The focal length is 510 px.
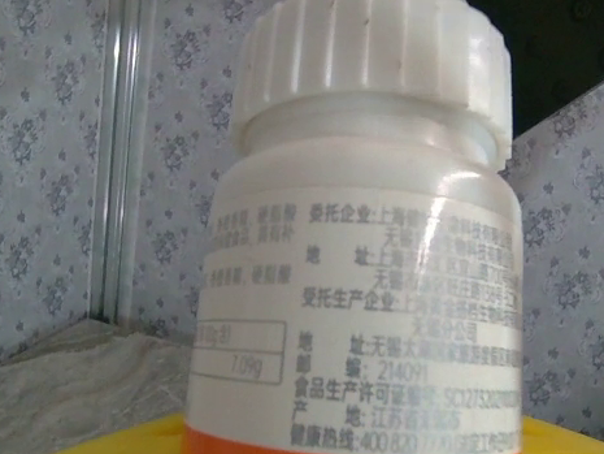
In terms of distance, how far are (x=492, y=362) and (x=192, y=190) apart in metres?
0.66

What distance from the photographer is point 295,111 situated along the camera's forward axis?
62mm

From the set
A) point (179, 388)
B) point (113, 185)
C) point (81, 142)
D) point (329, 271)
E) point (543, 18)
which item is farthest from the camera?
point (113, 185)

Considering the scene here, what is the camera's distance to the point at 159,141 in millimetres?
688

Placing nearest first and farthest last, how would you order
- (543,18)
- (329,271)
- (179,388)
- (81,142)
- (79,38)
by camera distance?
1. (329,271)
2. (543,18)
3. (179,388)
4. (79,38)
5. (81,142)

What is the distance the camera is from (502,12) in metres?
0.15

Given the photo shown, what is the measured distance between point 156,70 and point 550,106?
60.9 cm

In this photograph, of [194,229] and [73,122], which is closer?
[73,122]

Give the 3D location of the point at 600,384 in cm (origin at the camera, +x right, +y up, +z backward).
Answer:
(36.4, -19.2, -59.1)

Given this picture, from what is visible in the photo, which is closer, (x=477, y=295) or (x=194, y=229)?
(x=477, y=295)

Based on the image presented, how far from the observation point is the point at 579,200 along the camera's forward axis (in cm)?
56.4

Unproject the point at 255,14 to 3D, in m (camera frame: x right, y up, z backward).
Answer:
(-0.056, 0.255, -0.625)

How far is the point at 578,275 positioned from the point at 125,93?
0.60m

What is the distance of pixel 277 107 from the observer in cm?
6.3

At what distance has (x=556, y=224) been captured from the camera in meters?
0.57

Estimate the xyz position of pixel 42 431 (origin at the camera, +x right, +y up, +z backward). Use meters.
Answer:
(-0.230, -0.181, -0.457)

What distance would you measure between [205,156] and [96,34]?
0.19 metres

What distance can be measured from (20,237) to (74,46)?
0.739 ft

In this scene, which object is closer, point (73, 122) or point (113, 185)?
point (73, 122)

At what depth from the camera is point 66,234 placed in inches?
25.62

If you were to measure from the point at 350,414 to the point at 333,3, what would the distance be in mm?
47

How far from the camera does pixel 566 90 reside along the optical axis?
13.9cm

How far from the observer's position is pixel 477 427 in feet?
0.17
